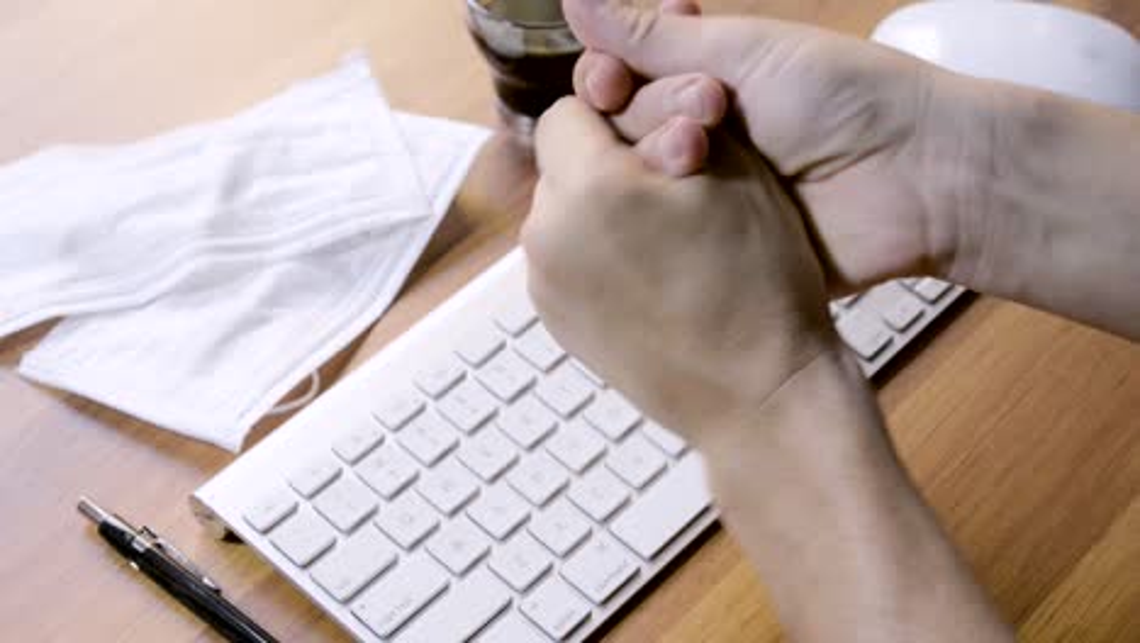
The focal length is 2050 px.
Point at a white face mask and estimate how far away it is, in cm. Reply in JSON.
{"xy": [269, 293], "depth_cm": 70.9}
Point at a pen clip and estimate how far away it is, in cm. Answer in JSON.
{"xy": [179, 558], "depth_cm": 63.8}
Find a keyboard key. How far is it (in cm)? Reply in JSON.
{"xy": [663, 510], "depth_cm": 63.7}
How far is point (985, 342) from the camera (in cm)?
68.9
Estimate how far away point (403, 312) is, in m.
0.71
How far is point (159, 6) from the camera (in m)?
0.82
